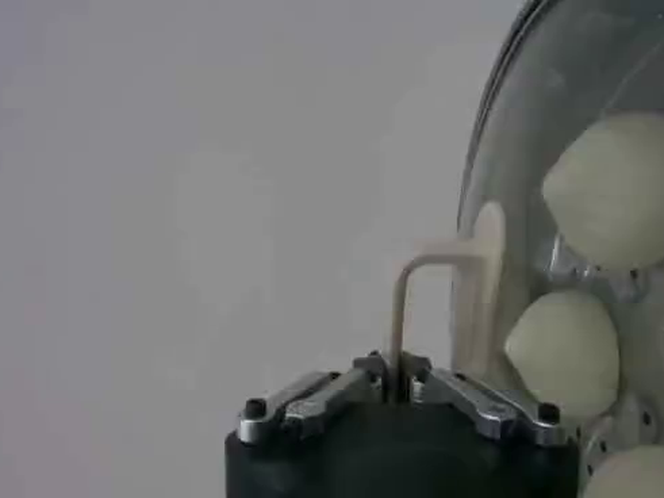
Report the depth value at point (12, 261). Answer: 52.3 cm
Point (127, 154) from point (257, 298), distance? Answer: 20.8 cm
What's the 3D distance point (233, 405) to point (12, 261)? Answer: 29.3 cm
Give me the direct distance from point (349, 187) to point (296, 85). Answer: 12.1 cm
